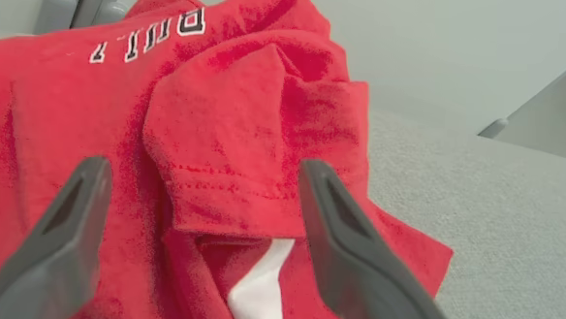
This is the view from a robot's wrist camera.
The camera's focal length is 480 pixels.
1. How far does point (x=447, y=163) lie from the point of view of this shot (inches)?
19.3 in.
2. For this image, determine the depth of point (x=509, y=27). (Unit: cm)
91.6 cm.
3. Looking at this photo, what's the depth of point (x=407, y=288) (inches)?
3.1 in.
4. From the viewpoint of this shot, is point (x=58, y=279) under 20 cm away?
Yes.
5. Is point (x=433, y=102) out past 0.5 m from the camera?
Yes.
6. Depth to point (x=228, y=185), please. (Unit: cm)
13.2 cm.
